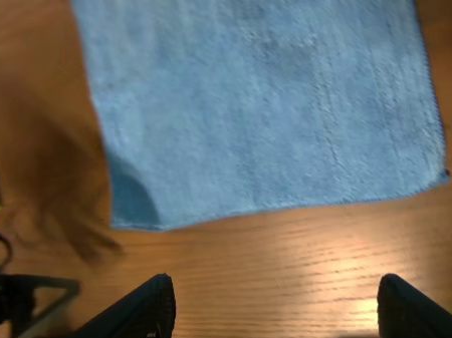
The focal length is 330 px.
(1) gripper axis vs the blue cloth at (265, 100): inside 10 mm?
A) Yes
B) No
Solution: B
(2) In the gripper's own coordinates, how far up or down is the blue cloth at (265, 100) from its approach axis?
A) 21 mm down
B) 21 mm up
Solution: B
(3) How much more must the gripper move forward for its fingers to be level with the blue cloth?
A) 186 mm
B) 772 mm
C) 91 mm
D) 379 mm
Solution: A
